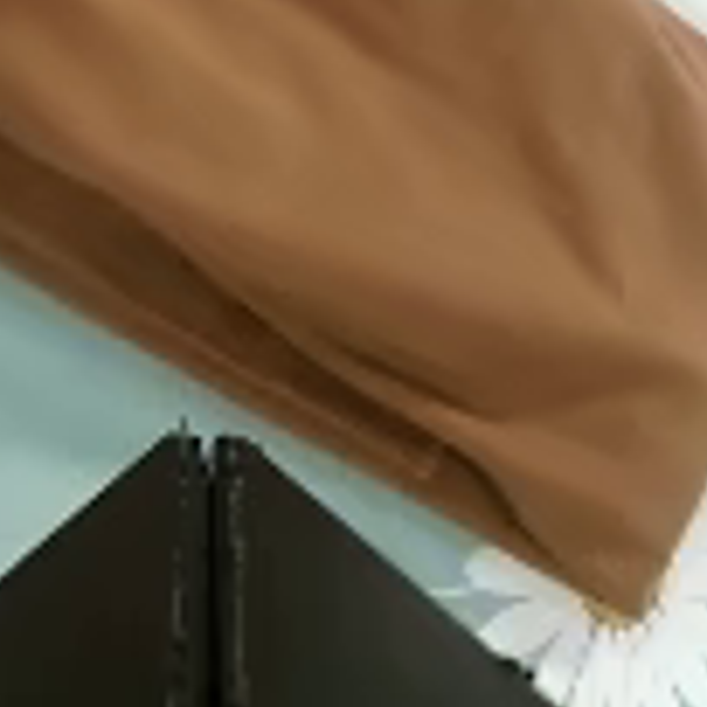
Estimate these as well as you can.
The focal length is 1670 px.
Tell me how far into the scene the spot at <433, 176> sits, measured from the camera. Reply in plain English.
That's 0.427 m.
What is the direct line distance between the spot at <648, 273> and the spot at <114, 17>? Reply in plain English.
roughly 0.169 m
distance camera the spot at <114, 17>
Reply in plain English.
I'd say 0.374 m.
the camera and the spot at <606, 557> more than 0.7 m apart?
Nope
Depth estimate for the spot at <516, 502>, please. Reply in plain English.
Maybe 0.449 m.
